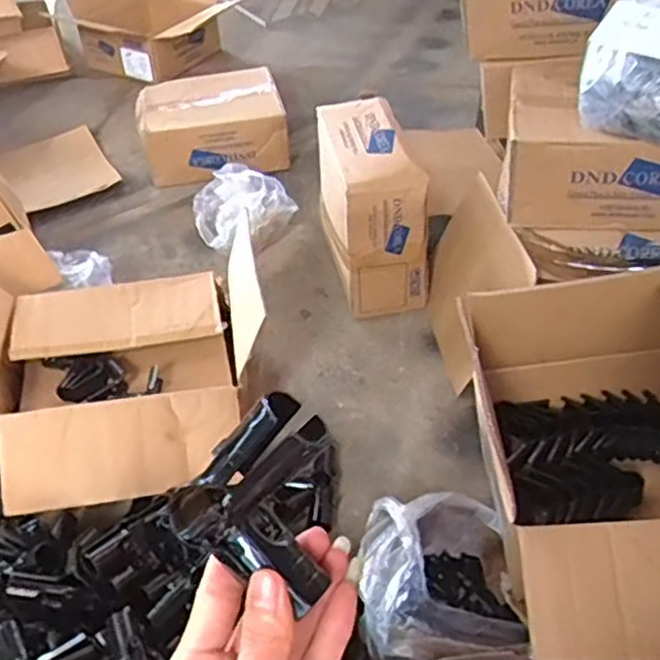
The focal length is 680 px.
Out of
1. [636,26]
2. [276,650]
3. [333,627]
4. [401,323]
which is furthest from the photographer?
[401,323]

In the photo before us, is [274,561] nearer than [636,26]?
Yes

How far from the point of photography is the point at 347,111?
4.251 ft

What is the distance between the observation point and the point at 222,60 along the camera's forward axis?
2.246 m

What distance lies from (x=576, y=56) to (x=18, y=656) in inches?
42.65

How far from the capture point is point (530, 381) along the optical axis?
3.180 ft

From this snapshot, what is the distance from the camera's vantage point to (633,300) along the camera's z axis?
855 mm

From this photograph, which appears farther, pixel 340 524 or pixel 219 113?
pixel 219 113

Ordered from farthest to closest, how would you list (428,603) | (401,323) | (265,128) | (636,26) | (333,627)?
(265,128) → (401,323) → (636,26) → (428,603) → (333,627)

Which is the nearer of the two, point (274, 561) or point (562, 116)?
point (274, 561)

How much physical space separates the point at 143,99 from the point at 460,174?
0.829m

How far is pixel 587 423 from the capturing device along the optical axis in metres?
0.920

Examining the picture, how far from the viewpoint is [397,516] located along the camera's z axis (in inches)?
31.94

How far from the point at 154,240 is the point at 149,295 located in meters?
0.367

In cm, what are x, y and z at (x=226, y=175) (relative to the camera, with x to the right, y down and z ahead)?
(-22.1, -33.2, 147.5)

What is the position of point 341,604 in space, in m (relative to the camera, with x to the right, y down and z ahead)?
(0.006, 0.135, 0.339)

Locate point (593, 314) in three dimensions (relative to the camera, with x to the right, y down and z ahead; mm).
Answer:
(346, -21, 879)

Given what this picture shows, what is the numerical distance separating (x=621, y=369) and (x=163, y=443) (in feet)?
2.096

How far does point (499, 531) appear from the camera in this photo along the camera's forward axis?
34.61 inches

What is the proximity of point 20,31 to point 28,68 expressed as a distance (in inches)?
4.16

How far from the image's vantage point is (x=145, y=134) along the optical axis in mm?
1583

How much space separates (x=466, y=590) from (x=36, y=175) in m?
1.438

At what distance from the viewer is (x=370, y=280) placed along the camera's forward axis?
3.948ft
